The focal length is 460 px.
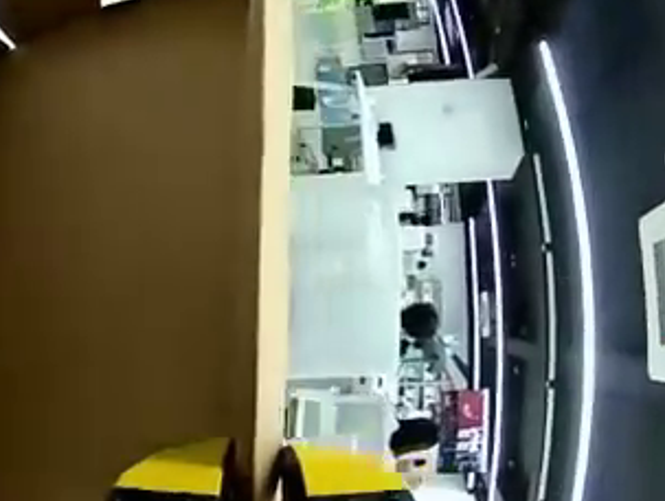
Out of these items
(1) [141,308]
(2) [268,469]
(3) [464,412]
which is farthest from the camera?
(3) [464,412]

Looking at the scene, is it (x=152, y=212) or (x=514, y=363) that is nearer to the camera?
(x=152, y=212)

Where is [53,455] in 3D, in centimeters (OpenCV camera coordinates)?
(-10.1, 8.0, 13.9)

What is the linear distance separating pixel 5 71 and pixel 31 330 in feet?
0.46

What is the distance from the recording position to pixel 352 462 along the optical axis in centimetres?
9.8

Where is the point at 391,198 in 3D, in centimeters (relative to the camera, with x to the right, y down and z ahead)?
(14.3, -12.1, 109.6)

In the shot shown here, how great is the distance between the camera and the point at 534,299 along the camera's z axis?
454.7 cm

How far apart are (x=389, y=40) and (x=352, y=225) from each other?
191.71 inches

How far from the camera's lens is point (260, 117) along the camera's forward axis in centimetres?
11.6

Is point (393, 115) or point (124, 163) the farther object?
point (393, 115)

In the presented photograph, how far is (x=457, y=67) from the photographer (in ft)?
16.71

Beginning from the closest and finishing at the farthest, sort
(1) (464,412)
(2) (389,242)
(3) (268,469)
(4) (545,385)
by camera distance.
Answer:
(3) (268,469) → (2) (389,242) → (1) (464,412) → (4) (545,385)

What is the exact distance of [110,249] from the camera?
15.5 centimetres

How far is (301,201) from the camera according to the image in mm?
1106

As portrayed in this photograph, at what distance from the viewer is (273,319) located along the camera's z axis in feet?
0.39

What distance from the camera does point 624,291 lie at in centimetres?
287.5

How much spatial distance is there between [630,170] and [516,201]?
2.08 meters

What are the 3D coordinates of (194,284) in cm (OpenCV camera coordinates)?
(-4.5, 1.2, 14.8)

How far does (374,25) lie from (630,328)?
4422 mm

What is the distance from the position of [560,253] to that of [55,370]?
4.44 metres

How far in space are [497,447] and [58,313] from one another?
18.298 ft

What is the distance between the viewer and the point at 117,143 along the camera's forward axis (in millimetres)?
164

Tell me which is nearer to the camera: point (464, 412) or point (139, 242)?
point (139, 242)
